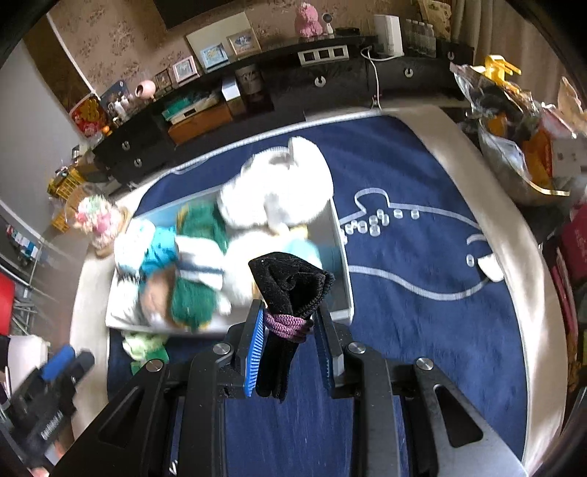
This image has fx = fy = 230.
Query: Is the spot at (388, 107) at less than 43 cm from the camera?
Result: no
Query: Estimate the distance that separates the spot at (388, 107) and the spot at (228, 353).
Result: 132.2 cm
Query: what depth is the spot at (228, 353) at
Result: 7.5 cm
Query: Can you tell how far the spot at (400, 83) is from the camera?
Result: 82.2 cm
Query: Depth of the spot at (466, 333) from the viewer?
Result: 15.5 cm
Query: the depth at the spot at (286, 75)?
Result: 81.0 cm
